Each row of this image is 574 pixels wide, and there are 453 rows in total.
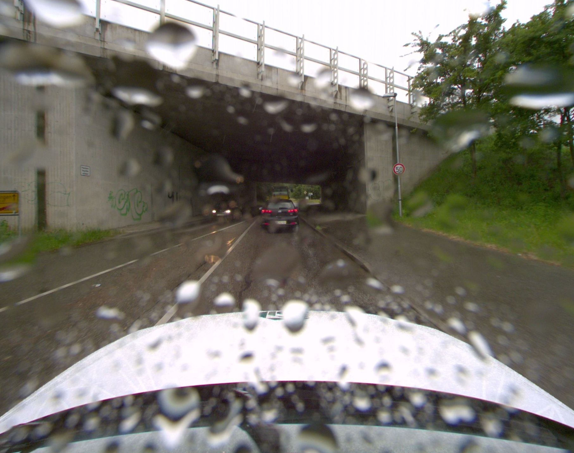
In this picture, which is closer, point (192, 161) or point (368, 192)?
point (368, 192)

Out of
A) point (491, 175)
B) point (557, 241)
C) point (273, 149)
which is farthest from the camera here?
point (273, 149)

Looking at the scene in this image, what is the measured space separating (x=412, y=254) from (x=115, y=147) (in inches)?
592

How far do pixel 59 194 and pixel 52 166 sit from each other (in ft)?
3.84

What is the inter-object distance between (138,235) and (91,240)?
203cm

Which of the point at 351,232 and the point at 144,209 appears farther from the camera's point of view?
the point at 144,209

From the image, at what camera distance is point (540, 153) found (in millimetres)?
20996

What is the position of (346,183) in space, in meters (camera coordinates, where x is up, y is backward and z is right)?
(4.25, -30.47, 5.95)

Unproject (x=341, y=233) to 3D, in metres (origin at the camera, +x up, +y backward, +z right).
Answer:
(-0.22, -11.63, 2.02)

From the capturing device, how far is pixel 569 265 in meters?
5.78

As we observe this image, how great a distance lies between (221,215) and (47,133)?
1149cm

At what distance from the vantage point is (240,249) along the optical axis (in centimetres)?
908

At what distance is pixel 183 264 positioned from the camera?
7.08 meters

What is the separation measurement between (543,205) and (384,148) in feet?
34.6

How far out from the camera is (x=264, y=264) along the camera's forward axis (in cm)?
1254

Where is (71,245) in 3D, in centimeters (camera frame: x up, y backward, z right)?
(-59, -990, -702)

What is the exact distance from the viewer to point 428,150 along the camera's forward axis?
24.5 metres

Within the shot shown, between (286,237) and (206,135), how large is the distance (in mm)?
15891

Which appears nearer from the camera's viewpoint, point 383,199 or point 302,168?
point 383,199

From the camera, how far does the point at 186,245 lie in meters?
9.97

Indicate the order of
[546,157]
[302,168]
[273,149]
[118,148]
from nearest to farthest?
[118,148]
[546,157]
[273,149]
[302,168]

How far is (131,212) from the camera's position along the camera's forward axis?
667 inches

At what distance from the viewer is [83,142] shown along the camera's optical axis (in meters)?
12.9
